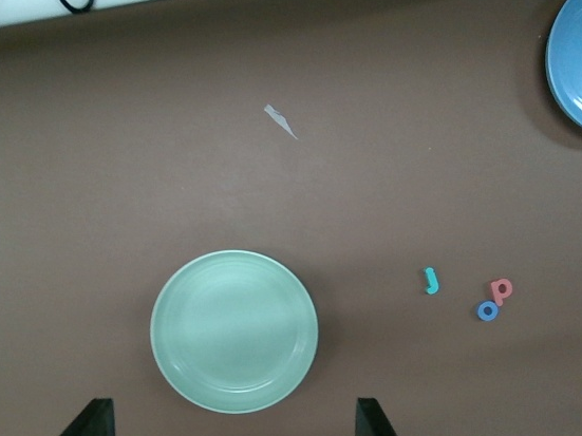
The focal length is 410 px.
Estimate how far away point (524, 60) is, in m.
0.49
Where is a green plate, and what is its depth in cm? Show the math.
Pixel: (233, 321)
Edge pixels: (151, 332), (317, 332)
Size in pixels = 317 - 151 = 166 px
Physical size ≈ 19.9 cm
Distance = focal length × physical size / size in pixels = 410 × 19.9 / 166 = 49.2 cm
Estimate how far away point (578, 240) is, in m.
0.50
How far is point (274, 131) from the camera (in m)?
0.49
